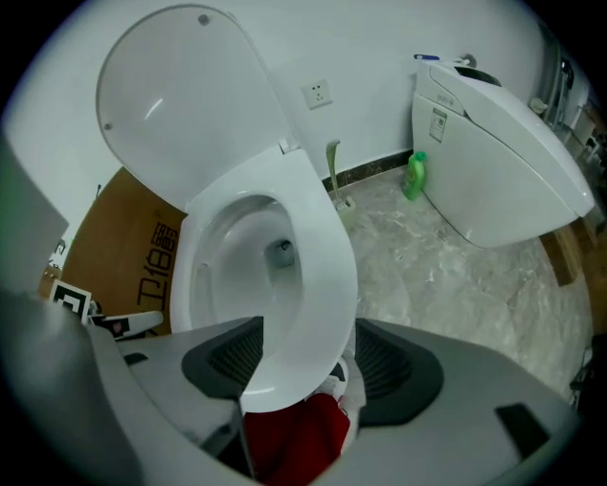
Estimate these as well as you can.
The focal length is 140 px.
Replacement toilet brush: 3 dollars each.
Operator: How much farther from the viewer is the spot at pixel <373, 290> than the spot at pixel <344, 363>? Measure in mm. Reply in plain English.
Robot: The spot at pixel <373, 290> sits 96 millimetres further back.
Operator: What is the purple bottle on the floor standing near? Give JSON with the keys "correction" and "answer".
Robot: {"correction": "The bottle on the floor is green, not purple.", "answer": "It stands near the toilet on the right, close to the wall."}
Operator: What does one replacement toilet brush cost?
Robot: 3 dollars
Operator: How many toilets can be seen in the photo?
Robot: There are two toilets.
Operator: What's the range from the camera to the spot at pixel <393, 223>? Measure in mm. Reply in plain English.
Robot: The depth is 557 millimetres.
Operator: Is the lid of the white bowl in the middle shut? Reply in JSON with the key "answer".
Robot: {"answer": "no"}
